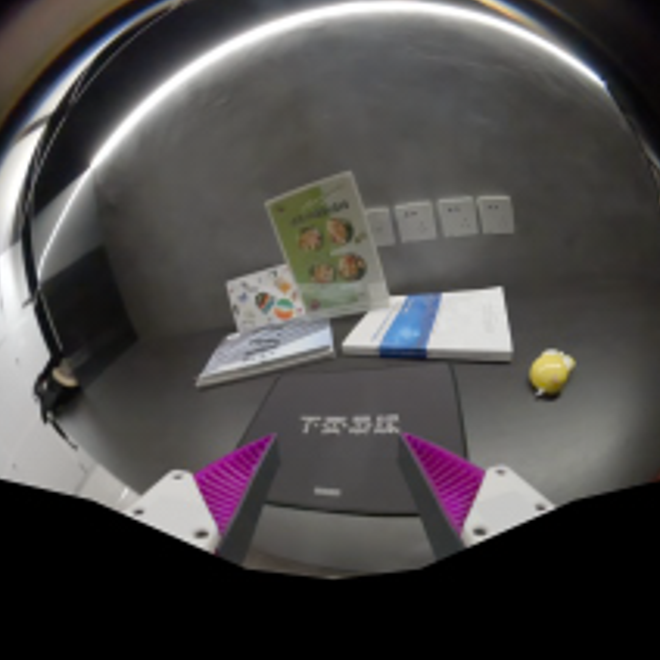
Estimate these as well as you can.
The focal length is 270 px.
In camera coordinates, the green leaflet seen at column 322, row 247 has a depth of 58.6 centimetres.
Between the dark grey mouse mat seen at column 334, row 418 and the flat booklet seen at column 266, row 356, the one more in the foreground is the dark grey mouse mat.
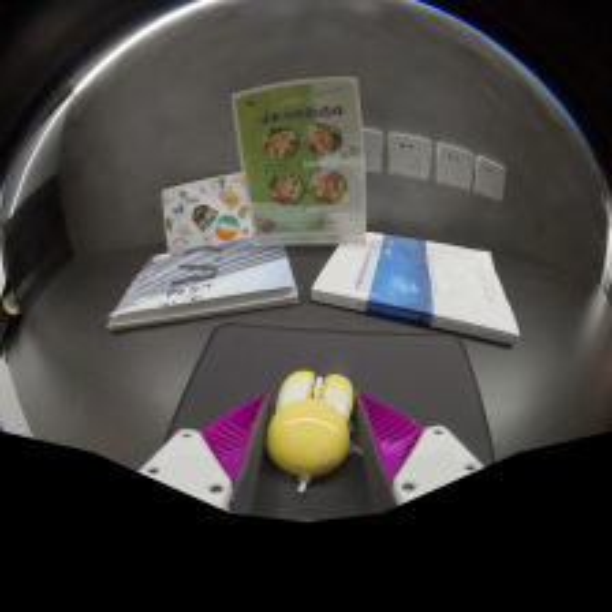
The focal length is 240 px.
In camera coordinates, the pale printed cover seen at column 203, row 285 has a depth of 33.9 centimetres.
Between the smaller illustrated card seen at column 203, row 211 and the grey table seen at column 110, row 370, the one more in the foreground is the grey table.
